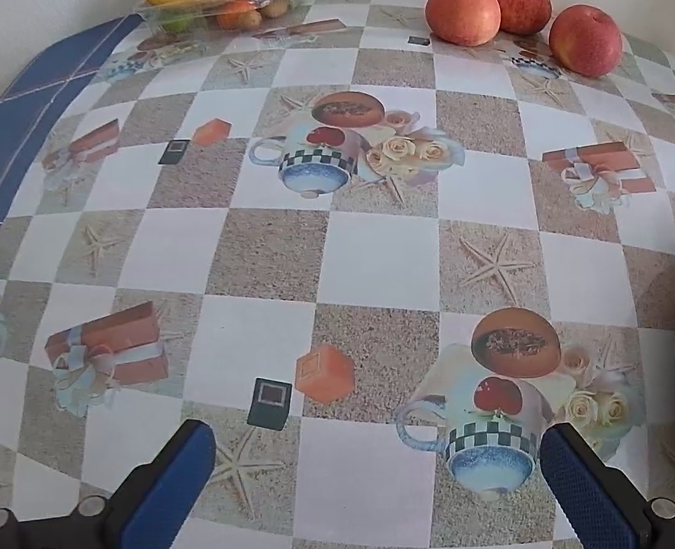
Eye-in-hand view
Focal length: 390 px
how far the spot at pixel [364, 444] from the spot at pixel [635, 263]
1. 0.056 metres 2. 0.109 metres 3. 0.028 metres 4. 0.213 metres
4. 0.213 metres
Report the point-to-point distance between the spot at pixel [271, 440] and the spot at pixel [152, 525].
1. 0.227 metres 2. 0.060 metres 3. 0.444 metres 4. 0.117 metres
4. 0.117 metres
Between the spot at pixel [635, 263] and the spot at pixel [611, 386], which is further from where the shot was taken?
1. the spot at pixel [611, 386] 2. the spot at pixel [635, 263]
2. the spot at pixel [635, 263]
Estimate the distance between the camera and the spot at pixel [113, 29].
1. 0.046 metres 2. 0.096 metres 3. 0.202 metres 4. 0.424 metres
4. 0.424 metres
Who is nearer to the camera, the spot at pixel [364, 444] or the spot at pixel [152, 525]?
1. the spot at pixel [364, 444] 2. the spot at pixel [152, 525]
2. the spot at pixel [152, 525]
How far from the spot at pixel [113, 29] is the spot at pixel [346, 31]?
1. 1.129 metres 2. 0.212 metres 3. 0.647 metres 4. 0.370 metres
4. 0.370 metres
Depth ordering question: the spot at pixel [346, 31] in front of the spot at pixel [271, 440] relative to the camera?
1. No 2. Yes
1. No
